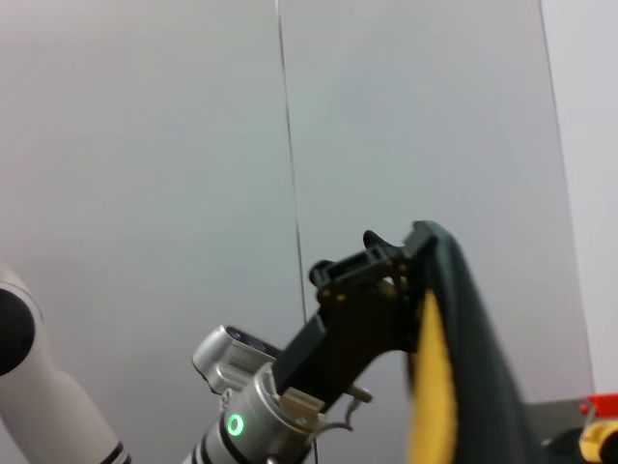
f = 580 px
| lens-to-spot at pixel [590, 128] distance | 72 cm. |
| camera-to-spot at pixel [549, 359] distance | 77 cm. |
| the spot at pixel [573, 272]-the spot at pixel [337, 374] closer to camera | The spot at pixel [337, 374]. |
| lens-to-spot at pixel [212, 268] distance | 70 cm. |
| range the spot at pixel [271, 396] to the spot at pixel [590, 128] | 55 cm. |
| larger camera distance the spot at pixel [271, 396] or the spot at pixel [252, 236] | The spot at pixel [252, 236]. |
